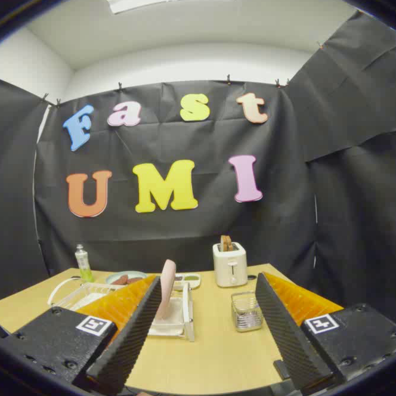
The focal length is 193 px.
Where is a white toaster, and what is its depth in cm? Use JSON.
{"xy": [230, 264], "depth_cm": 68.0}
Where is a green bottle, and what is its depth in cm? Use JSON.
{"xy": [83, 263], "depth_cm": 66.8}
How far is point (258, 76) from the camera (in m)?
1.141
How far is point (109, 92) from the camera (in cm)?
101.4
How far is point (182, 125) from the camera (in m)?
1.058
